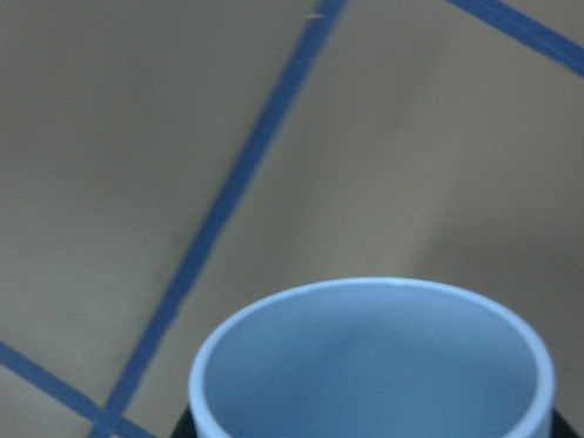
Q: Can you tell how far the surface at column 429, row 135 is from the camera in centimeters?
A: roughly 22.4cm
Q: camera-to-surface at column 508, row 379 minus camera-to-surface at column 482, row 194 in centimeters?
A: roughly -8.1cm
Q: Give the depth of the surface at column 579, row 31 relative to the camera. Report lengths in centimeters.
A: roughly 21.0cm
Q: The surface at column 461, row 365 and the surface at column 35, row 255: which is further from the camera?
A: the surface at column 35, row 255
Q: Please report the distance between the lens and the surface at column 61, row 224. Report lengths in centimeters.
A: roughly 25.4cm
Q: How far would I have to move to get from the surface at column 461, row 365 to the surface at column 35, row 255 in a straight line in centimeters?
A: roughly 19.8cm
